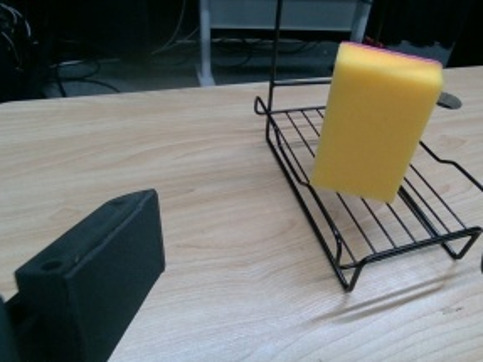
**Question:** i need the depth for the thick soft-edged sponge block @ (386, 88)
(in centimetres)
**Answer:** 23.3 cm

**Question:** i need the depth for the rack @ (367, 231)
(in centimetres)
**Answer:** 32.1 cm

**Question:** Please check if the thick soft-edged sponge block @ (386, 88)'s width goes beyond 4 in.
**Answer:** nope

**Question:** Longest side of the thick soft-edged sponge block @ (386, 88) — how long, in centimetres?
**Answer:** 10.9 cm

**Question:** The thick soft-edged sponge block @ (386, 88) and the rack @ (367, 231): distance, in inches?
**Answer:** 5.3 in

